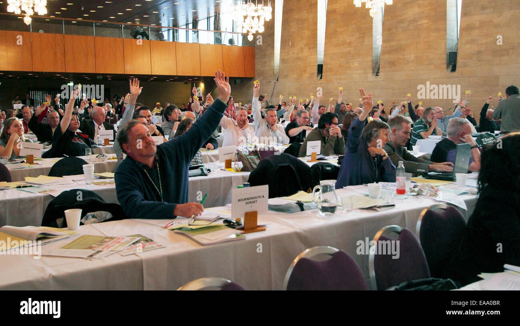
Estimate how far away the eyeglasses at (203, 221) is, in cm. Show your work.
Edge pixels: (189, 219), (222, 218)
True size ≈ 18.5 cm
Size in the image = √((222 - 189)² + (219 - 218)²) = 33 px
Focal length ≈ 420 px
Distance from the camera = focal length × true size / size in the image = 420 × 18.5 / 33 = 235.5 cm
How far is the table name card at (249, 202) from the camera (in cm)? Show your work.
Edge pixels: (231, 202), (268, 202)
True size ≈ 20.0 cm
Size in the image = 268 - 231 = 37 px
Distance from the camera = focal length × true size / size in the image = 420 × 20.0 / 37 = 227.0 cm
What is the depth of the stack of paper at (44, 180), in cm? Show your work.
Edge pixels: (25, 181), (60, 177)
True size ≈ 32.4 cm
Size in the image = √((60 - 25)² + (181 - 177)²) = 35 px
Distance from the camera = focal length × true size / size in the image = 420 × 32.4 / 35 = 388.8 cm
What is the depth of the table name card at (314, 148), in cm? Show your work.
Edge pixels: (310, 141), (310, 155)
True size ≈ 18.7 cm
Size in the image = 155 - 141 = 14 px
Distance from the camera = focal length × true size / size in the image = 420 × 18.7 / 14 = 561.0 cm
